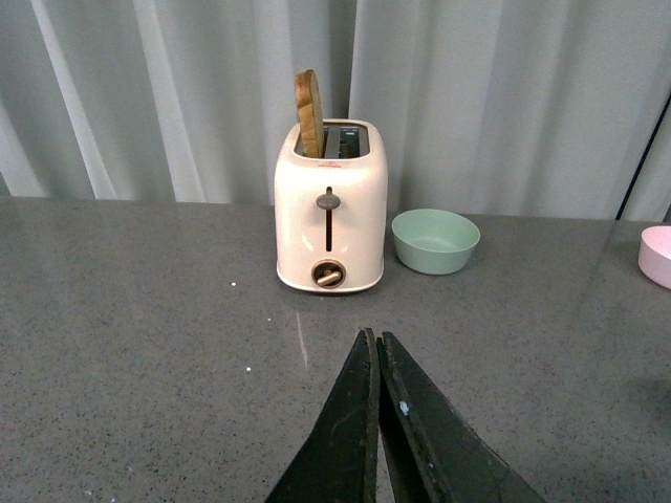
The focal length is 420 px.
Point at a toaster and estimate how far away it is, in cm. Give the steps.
Position in the image: (329, 198)
Endpoints: (275, 206), (386, 206)
Apparent span = 386 - 275 = 111 px
True span: about 12.2 cm
Distance = focal length * true span / apparent span = 420 * 12.2 / 111 = 46.2 cm
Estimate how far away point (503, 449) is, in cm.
34.5
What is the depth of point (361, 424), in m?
0.068
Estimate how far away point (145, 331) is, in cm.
46.0
